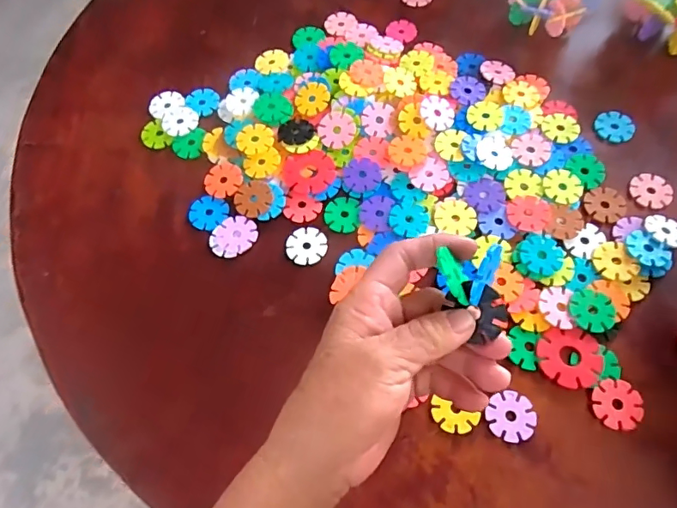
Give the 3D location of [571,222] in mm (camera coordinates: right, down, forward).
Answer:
(178, -24, 380)

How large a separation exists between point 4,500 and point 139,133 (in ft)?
2.420

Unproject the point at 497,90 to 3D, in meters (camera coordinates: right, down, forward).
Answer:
(0.141, -0.145, 0.440)

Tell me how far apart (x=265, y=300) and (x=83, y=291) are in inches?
5.62

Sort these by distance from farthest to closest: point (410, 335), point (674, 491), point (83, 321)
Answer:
point (83, 321)
point (674, 491)
point (410, 335)

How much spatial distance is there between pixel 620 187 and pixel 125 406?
0.411m

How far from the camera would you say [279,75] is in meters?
0.461

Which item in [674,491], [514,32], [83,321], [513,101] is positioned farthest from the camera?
[514,32]

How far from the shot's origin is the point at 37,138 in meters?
0.439

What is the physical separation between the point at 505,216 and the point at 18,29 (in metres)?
1.437

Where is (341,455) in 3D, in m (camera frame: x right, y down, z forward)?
(0.002, 0.091, 0.224)

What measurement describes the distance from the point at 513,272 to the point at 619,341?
8.5 centimetres

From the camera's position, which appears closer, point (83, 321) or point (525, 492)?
point (525, 492)

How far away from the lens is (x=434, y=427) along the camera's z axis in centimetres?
32.7

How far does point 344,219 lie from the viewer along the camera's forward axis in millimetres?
398

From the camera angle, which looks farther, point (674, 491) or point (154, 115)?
point (154, 115)

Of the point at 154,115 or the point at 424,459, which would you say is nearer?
the point at 424,459

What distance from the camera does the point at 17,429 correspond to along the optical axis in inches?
33.34

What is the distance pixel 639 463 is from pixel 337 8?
46.9 centimetres

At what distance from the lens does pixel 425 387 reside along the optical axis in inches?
10.79

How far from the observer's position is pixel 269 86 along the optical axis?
0.452 m

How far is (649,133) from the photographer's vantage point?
42.3cm

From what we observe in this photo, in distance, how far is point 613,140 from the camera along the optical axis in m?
0.420
